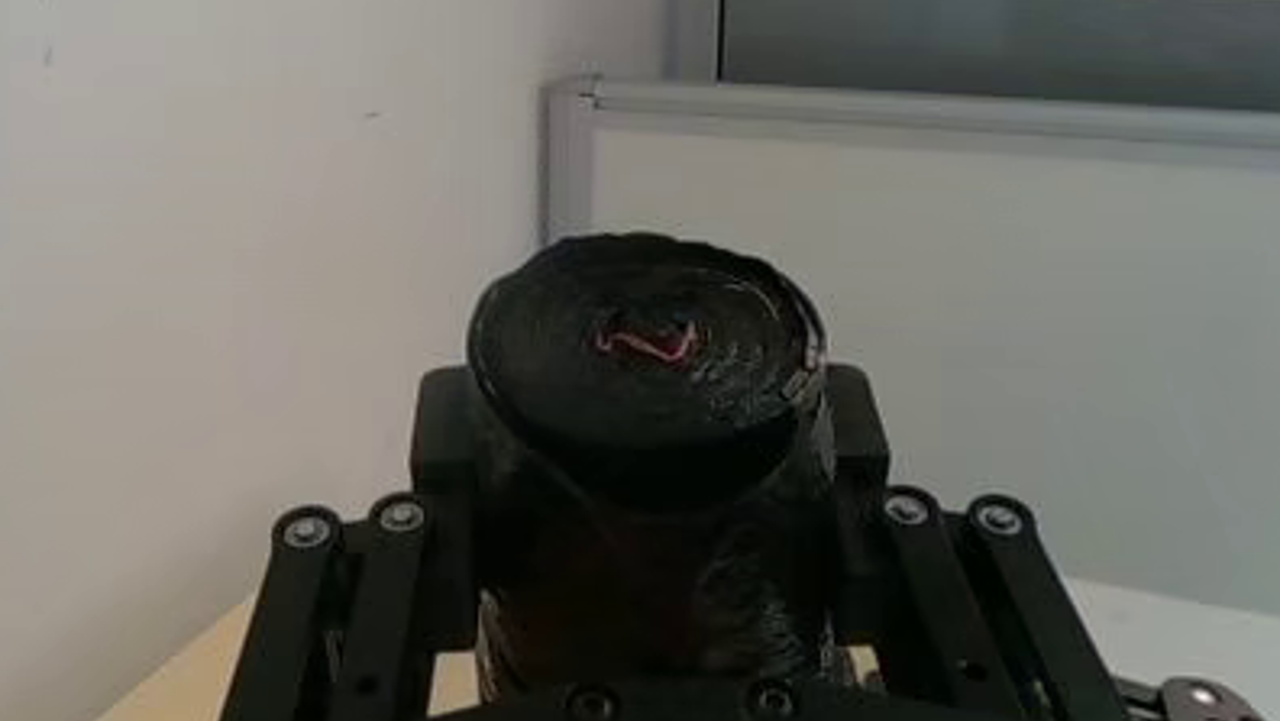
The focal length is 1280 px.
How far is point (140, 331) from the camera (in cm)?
51.0
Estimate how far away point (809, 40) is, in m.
1.163
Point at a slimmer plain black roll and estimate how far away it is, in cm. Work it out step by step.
Pixel: (648, 366)
Edge pixels: (485, 470), (827, 451)
Apparent size = √((827 - 485)² + (470 - 451)²) = 343 px
True size ≈ 4.3 cm
Distance from the camera = focal length · true size / apparent size = 1280 · 4.3 / 343 = 16.0 cm
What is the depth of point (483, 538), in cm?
16.5
